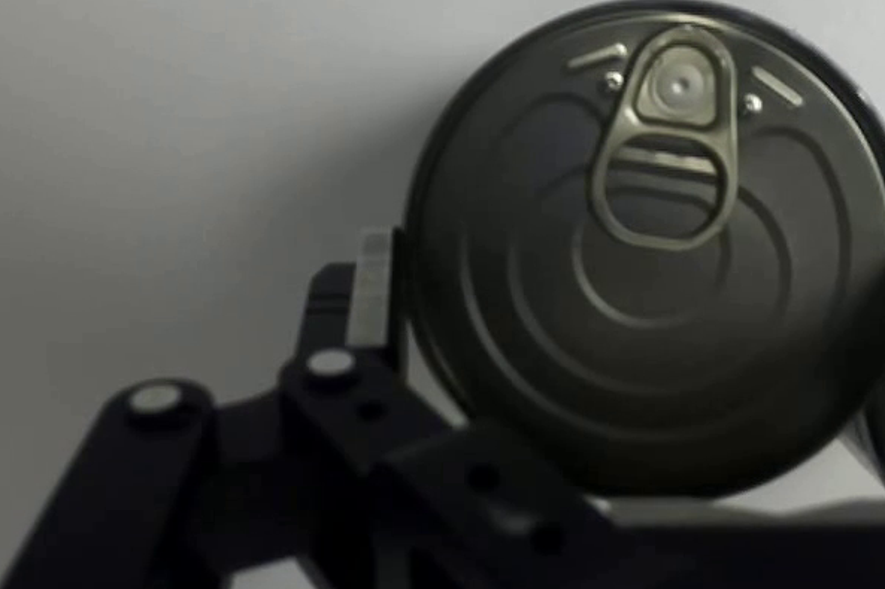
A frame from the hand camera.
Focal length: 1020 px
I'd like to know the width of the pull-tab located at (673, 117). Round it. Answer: Approx. 2cm
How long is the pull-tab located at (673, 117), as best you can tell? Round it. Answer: Approx. 3cm
